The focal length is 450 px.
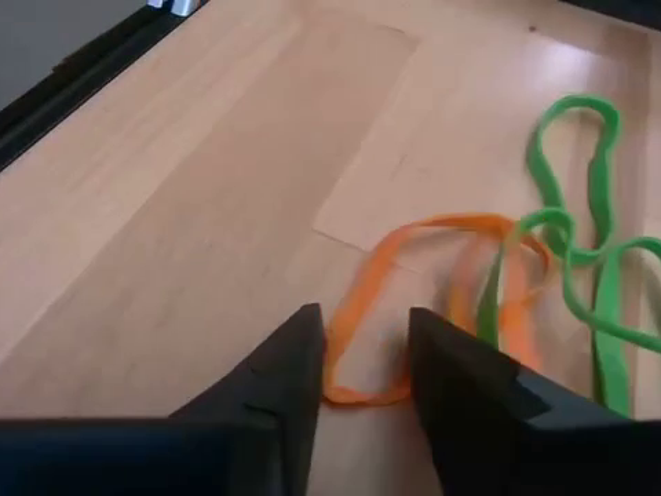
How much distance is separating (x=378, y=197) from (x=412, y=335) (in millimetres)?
45

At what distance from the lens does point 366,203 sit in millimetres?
127

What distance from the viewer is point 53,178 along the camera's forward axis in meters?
0.123

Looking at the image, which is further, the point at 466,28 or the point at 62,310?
the point at 466,28

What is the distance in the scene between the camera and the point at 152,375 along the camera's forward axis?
0.099 metres

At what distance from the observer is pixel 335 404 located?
0.319 feet

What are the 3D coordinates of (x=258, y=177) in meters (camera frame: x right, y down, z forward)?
(-0.021, -0.021, 0.130)

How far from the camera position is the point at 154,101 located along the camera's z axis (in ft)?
0.473

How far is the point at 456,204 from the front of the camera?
0.130 m

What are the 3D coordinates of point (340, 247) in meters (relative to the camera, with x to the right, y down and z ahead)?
(0.003, 0.000, 0.119)

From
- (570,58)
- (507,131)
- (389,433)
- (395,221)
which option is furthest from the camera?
(570,58)

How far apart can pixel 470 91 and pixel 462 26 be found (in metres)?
0.042

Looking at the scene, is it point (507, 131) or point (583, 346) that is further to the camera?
point (507, 131)

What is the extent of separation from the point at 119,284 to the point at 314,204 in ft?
0.180

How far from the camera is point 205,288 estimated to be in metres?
0.110

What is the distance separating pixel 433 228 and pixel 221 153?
0.066 metres

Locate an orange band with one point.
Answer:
[355, 397]

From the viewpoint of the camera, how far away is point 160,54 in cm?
15.7
